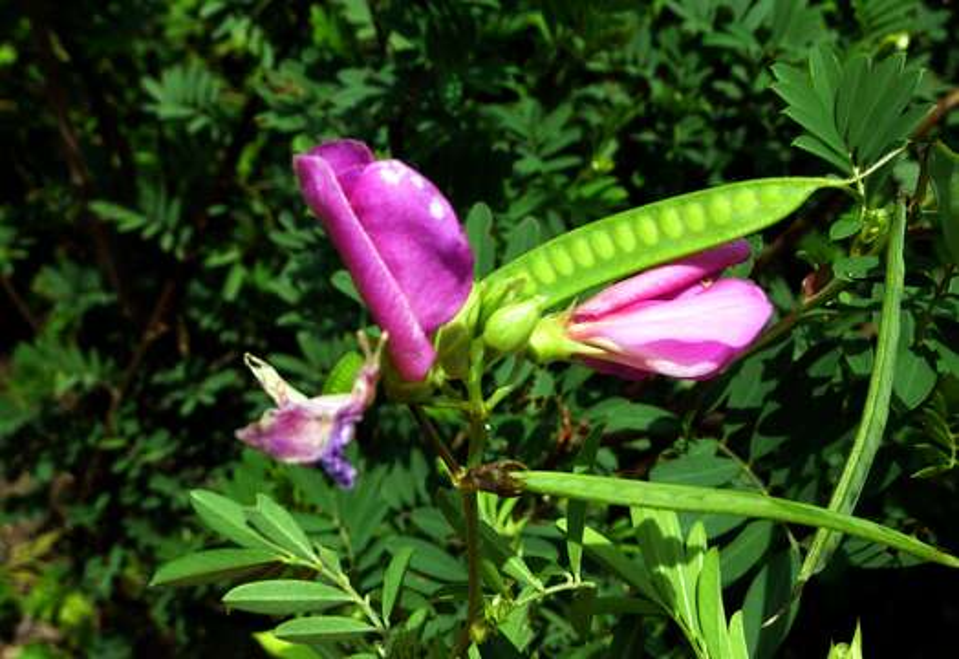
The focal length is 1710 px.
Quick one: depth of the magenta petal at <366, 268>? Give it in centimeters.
17.3

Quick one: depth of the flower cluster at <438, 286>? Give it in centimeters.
17.7

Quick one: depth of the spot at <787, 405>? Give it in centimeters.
24.2

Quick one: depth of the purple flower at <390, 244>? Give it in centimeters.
17.5

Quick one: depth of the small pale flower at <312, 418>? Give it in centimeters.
16.7

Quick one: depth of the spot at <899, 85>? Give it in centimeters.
21.9

